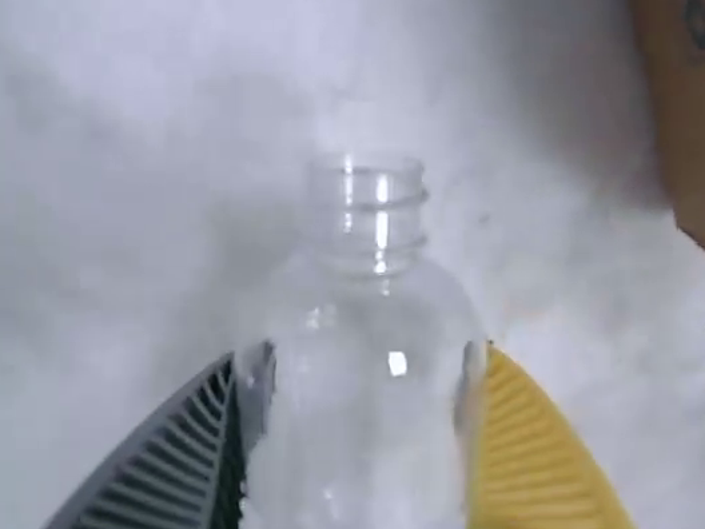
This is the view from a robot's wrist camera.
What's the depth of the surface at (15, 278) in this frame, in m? Around 0.13 metres.
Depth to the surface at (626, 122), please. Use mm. Its depth is about 118 millimetres.
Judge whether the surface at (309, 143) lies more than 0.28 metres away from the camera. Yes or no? No
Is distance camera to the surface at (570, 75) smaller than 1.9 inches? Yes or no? No
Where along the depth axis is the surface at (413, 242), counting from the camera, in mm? Looks like 133 millimetres.
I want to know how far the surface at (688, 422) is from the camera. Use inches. Roughly 5 inches from the viewpoint.
